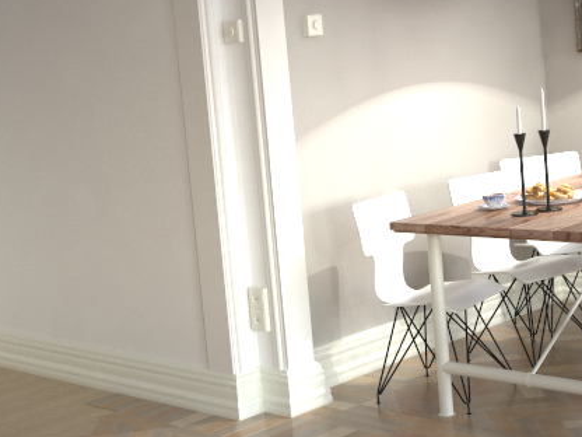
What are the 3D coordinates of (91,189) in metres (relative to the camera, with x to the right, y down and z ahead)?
(-0.86, -0.12, 5.31)

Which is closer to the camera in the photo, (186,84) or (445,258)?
(186,84)

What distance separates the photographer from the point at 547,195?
4457mm

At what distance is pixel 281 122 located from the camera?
4.74 metres

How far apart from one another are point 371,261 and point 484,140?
0.97 m

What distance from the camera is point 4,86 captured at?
18.6ft

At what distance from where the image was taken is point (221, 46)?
472cm

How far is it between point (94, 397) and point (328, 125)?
1.53m

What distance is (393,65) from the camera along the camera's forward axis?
5440 millimetres

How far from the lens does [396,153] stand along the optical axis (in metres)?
5.47

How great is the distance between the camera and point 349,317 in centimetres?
529

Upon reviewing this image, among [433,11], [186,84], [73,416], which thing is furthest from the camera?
[433,11]

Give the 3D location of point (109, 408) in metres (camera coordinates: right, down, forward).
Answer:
(-0.75, 0.78, 5.12)

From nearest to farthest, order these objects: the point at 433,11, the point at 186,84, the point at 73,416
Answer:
1. the point at 186,84
2. the point at 73,416
3. the point at 433,11

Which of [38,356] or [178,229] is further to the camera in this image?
[38,356]

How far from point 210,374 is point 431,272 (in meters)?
0.99

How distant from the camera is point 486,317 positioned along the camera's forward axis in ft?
19.4

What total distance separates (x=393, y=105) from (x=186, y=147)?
108 cm

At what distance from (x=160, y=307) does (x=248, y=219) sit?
0.59 metres

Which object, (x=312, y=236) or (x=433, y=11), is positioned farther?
(x=433, y=11)

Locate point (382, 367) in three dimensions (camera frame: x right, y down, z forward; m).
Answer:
(0.39, 0.64, 5.39)

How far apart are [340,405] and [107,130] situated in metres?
1.49

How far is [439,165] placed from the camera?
5696 mm
